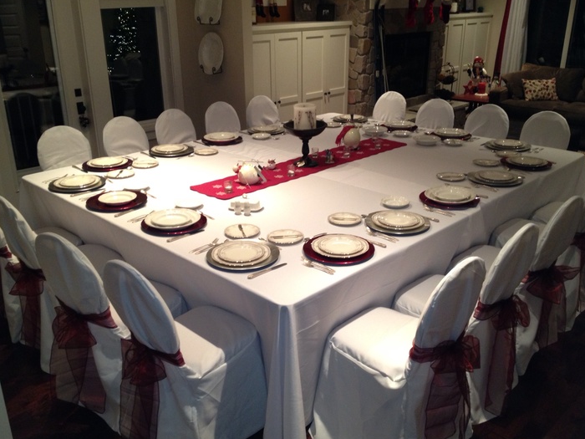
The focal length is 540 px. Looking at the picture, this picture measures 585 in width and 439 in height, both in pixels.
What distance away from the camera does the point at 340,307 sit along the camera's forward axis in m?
1.91

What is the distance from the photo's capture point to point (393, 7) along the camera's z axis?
20.4 feet

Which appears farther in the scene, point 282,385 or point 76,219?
point 76,219

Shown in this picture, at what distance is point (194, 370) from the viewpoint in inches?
69.8

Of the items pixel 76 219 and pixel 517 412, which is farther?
pixel 76 219

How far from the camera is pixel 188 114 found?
17.1ft

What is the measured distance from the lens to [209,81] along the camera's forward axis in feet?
16.7

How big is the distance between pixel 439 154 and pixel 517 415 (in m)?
1.58

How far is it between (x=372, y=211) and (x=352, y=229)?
9.4 inches

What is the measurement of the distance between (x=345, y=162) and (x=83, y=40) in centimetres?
244

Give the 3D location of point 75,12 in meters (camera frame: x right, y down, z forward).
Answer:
(-1.65, -1.57, 4.16)

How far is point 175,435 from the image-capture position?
6.15 feet

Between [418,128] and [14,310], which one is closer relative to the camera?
[14,310]

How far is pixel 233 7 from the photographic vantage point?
460 cm

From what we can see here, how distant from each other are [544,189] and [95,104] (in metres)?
3.38

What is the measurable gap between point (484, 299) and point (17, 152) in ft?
12.2

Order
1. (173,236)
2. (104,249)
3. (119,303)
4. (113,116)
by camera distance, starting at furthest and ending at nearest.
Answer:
(113,116) → (104,249) → (173,236) → (119,303)

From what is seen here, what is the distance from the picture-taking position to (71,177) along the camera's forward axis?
282 cm

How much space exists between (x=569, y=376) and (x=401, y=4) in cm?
499

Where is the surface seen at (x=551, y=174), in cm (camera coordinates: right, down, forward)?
(139, -24, 293)

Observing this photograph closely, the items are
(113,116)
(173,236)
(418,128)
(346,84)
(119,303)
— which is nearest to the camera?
(119,303)

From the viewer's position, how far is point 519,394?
2.35 metres

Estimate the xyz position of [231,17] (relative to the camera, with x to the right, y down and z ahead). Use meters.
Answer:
(-0.53, -1.72, 4.66)
